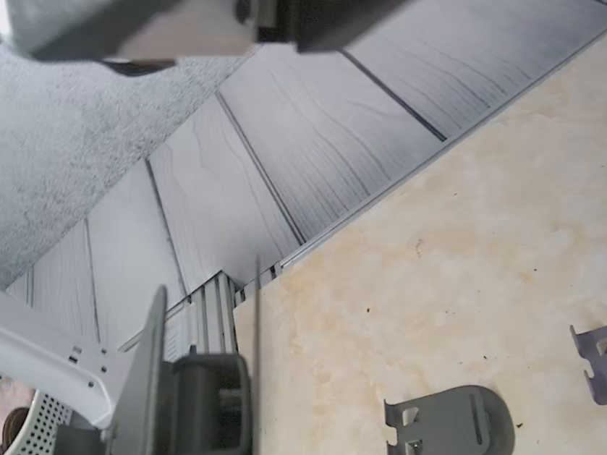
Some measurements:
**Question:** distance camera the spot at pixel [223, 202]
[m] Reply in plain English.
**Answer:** The spot at pixel [223, 202] is at a depth of 0.691 m.

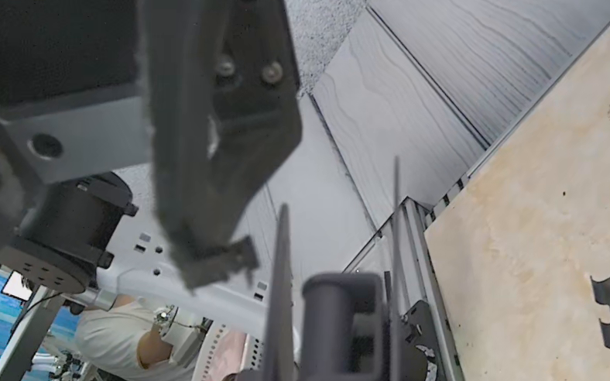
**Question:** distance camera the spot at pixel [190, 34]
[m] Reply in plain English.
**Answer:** The spot at pixel [190, 34] is at a depth of 0.084 m.

